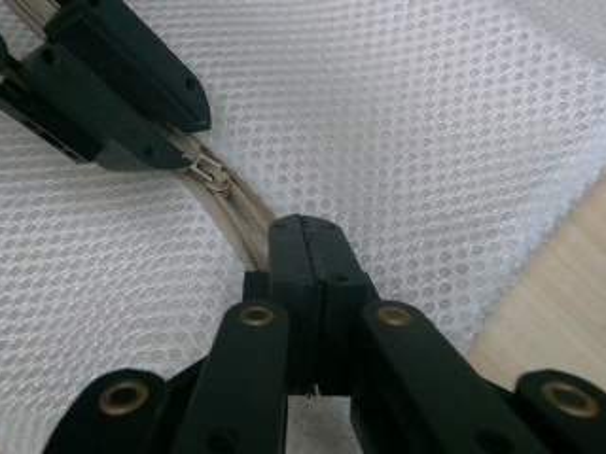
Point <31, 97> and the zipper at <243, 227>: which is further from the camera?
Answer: The zipper at <243, 227>.
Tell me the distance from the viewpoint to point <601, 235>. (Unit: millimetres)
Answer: 120 mm.
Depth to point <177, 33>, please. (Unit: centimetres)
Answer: 13.2 cm.
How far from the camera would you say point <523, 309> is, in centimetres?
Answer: 11.4 cm.
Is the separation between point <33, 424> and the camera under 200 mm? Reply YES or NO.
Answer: YES.
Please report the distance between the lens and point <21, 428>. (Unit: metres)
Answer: 0.098 m.
